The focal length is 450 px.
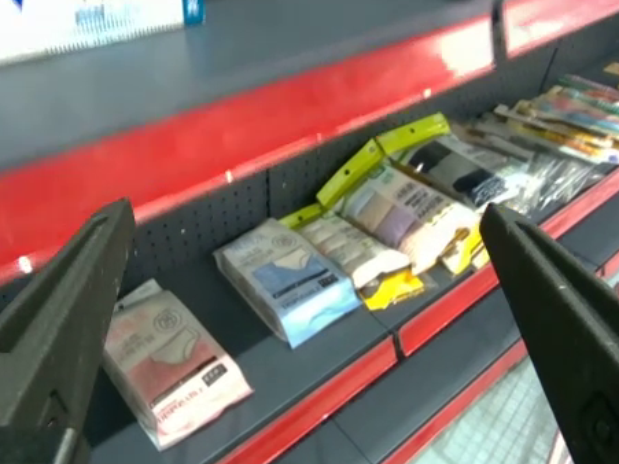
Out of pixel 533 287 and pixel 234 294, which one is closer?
pixel 533 287

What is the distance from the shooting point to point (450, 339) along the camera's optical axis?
109.1 cm

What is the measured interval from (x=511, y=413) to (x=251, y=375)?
0.813 meters

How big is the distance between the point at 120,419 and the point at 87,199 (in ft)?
1.364

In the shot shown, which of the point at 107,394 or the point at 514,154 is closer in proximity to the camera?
the point at 107,394

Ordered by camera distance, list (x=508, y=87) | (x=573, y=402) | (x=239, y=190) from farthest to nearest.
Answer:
1. (x=508, y=87)
2. (x=239, y=190)
3. (x=573, y=402)

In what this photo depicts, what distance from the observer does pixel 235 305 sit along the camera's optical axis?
0.649 m

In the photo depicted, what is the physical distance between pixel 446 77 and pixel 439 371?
0.848 metres

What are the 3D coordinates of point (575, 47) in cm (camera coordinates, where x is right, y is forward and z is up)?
(68.3, 120.5, 47.6)

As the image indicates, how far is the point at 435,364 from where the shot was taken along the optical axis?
1.048 metres

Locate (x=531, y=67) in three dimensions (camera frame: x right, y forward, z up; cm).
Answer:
(53.0, 111.3, 39.3)

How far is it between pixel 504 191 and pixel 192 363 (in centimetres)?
52.9

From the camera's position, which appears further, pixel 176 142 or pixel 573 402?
pixel 176 142

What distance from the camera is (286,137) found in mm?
257

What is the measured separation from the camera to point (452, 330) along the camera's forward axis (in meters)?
1.105

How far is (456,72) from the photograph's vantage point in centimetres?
33.5

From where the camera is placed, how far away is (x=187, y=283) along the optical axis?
2.196 feet

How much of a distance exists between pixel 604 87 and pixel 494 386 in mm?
821

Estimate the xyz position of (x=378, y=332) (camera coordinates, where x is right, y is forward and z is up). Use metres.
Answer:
(0.095, 0.636, -0.143)

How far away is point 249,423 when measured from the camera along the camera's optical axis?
0.526 meters

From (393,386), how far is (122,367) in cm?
65.1

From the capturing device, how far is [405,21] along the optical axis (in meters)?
0.296

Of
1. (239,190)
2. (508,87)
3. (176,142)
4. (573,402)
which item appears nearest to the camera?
(573,402)
